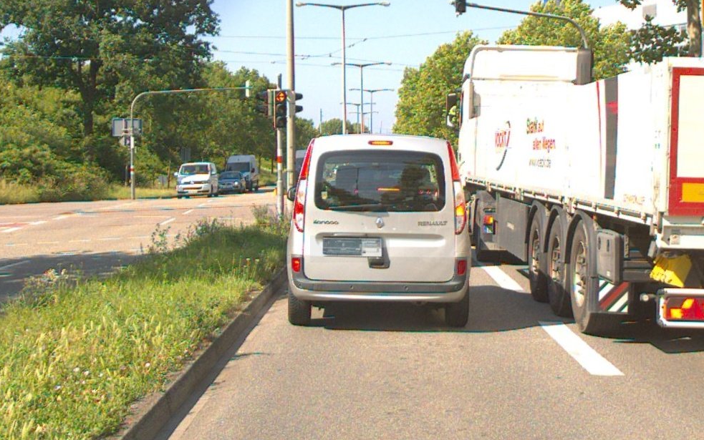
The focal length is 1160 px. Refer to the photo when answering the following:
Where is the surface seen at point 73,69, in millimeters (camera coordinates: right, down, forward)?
(-18377, -9470, 76409)

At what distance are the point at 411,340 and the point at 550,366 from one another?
159cm

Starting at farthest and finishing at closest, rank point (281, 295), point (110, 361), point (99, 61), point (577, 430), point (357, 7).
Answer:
point (99, 61), point (357, 7), point (281, 295), point (110, 361), point (577, 430)

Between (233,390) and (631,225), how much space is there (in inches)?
141

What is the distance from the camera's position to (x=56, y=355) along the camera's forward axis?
7.71 m

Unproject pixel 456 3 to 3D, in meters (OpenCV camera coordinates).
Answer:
(2.67, -5.26, 29.20)

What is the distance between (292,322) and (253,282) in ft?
3.66

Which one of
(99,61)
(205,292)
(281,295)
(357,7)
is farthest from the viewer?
(99,61)

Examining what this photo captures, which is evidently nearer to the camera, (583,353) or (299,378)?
(299,378)

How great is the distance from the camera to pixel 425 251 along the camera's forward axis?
10704 mm

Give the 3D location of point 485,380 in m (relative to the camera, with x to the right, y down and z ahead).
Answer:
(0.96, 1.10, 8.34)

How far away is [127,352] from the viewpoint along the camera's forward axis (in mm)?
7622

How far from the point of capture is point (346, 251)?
35.2 ft

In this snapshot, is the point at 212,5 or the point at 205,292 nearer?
the point at 205,292

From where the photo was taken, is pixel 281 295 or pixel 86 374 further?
pixel 281 295

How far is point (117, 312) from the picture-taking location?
9.50 meters

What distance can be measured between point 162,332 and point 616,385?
3.30 m

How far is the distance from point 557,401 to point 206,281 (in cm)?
498

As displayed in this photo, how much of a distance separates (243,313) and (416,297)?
5.30 feet

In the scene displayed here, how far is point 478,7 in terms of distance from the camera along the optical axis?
96.4 feet

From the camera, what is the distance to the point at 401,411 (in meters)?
7.32

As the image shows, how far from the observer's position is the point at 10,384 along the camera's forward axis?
21.6 ft

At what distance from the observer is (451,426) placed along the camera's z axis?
690 cm
